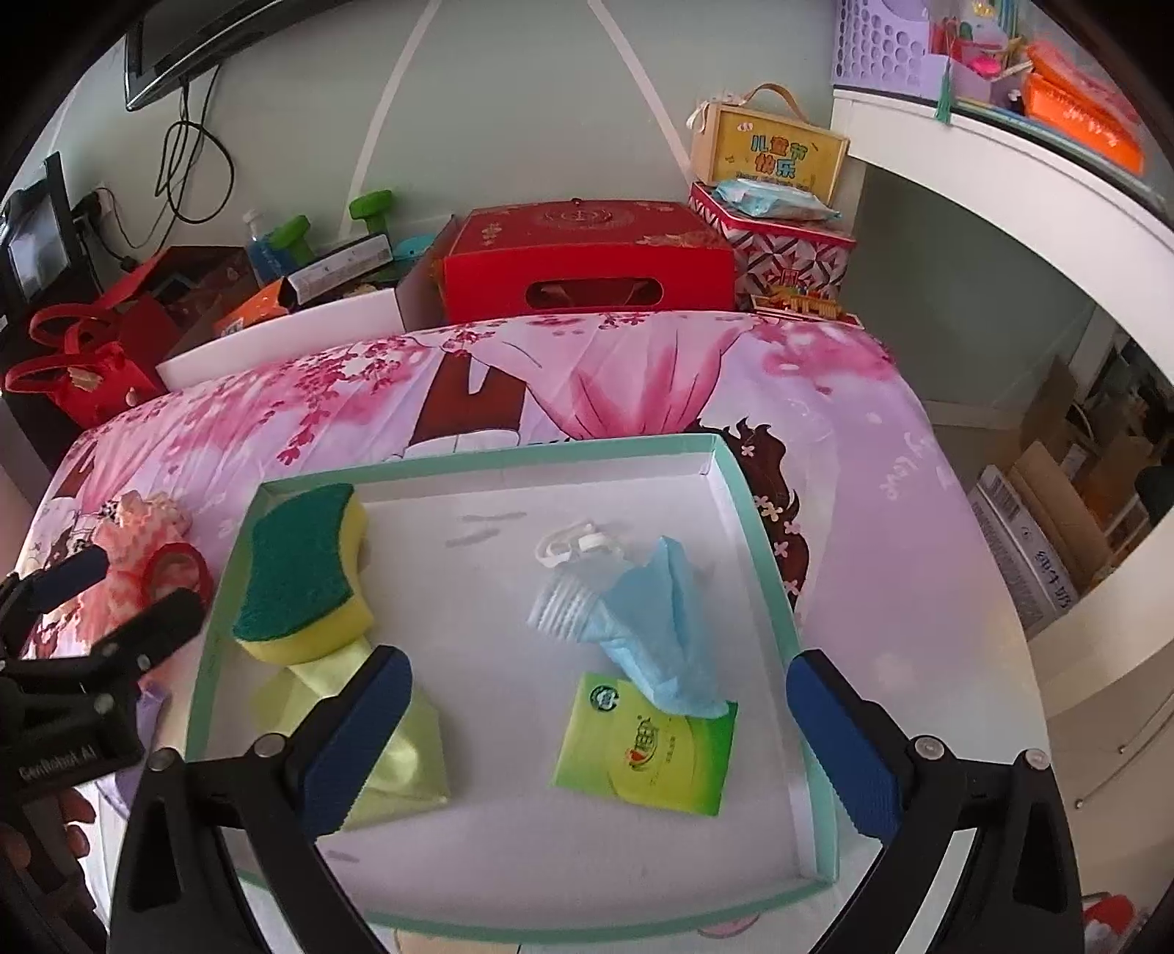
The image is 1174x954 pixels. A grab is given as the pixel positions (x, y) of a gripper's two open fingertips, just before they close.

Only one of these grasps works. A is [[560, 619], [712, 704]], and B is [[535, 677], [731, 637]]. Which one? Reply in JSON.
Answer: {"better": "B", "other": "too_narrow"}

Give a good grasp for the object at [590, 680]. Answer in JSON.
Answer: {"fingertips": [[544, 673], [719, 648]]}

